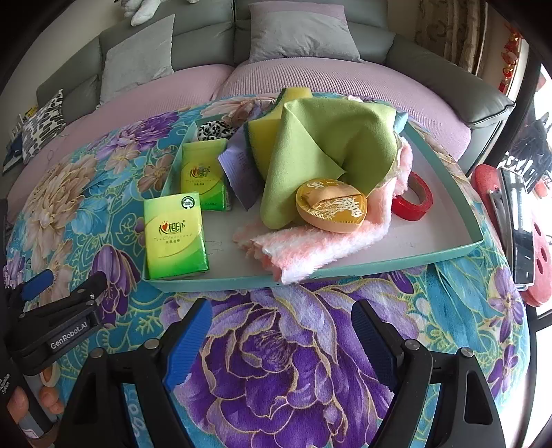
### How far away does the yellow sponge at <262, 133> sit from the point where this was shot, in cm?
about 13.8 cm

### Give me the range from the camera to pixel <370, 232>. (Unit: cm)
about 14.1 cm

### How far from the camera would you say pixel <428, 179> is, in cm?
about 19.6 cm

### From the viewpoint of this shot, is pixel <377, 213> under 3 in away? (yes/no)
no

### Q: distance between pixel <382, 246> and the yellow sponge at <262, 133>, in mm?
about 130 mm

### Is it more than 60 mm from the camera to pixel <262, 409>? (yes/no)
yes

